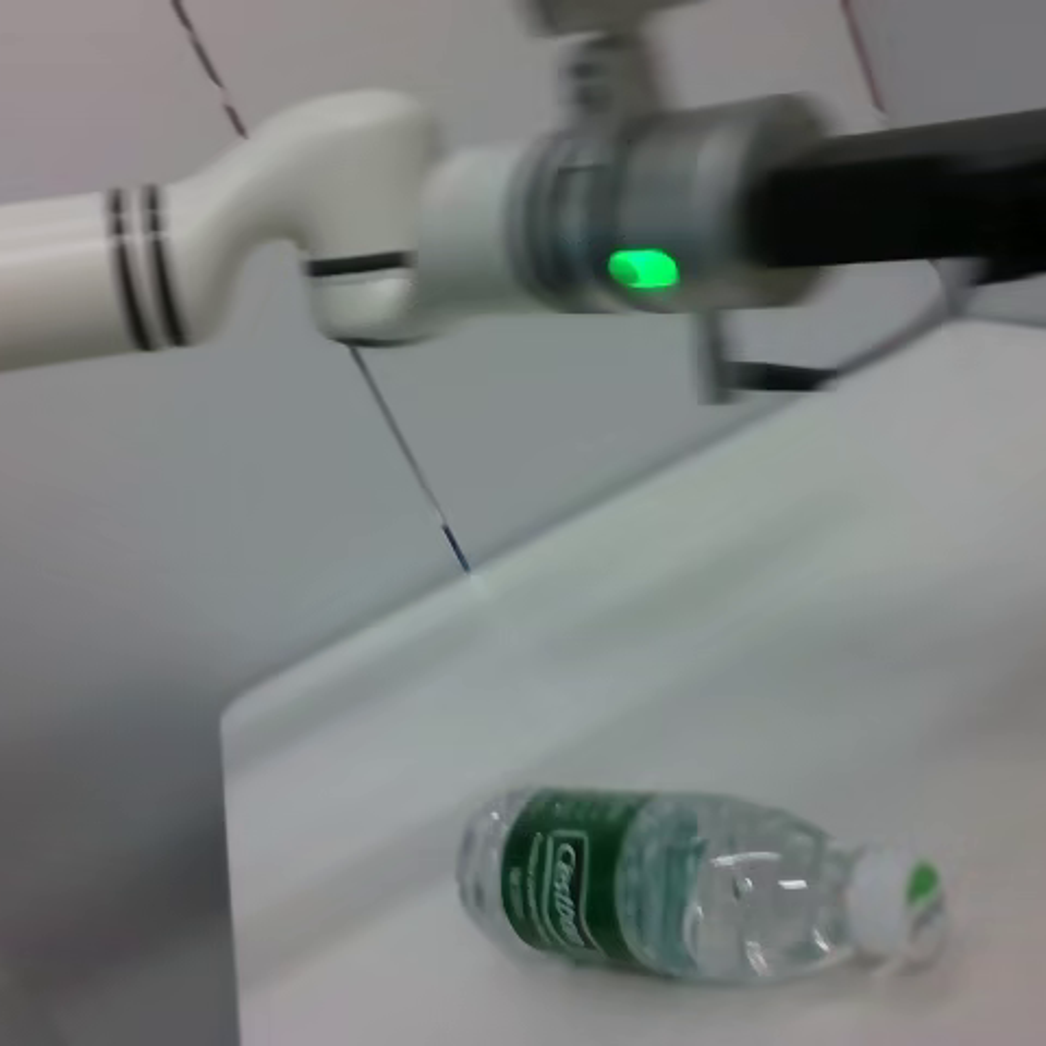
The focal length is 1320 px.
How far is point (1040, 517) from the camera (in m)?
0.647
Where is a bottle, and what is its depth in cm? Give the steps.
Position in the image: (702, 903)
Endpoints: (694, 982), (708, 795)
Span in pixels = sqrt((708 - 694)^2 + (982 - 795)^2) = 188 px
Actual span: about 6.1 cm
Distance from the camera = focal length * actual span / span in pixels = 1320 * 6.1 / 188 = 42.8 cm
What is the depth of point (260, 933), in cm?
60.6
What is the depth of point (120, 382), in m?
0.801
